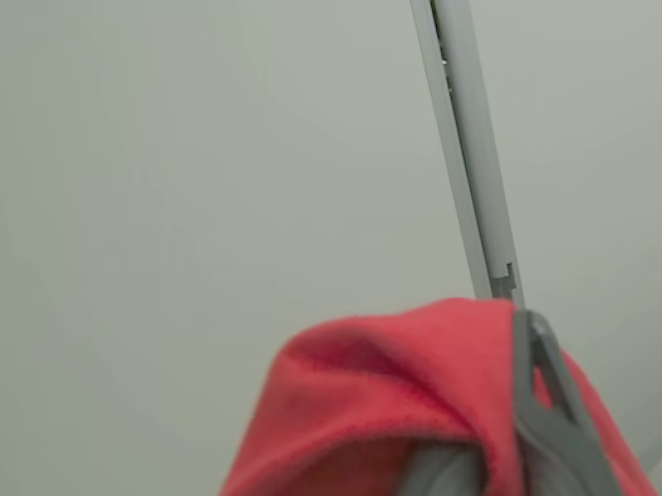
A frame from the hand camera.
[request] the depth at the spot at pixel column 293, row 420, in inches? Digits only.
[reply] 3.4
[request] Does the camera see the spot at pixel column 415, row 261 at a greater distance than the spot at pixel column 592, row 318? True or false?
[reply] false
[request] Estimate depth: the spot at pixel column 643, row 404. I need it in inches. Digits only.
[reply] 34.3
